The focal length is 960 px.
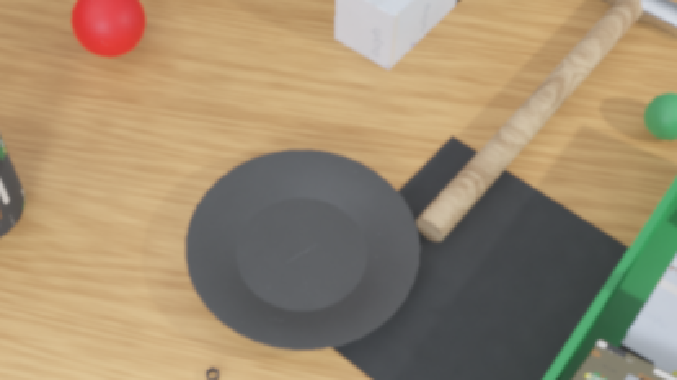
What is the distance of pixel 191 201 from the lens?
2.561ft

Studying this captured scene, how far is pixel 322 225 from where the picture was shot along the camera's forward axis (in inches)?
30.13

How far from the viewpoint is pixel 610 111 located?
84.6 cm

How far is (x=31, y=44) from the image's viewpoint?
87.3 centimetres

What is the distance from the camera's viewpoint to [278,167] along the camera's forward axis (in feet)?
2.57

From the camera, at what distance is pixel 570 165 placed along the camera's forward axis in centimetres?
81.3

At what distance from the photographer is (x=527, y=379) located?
70.3 cm
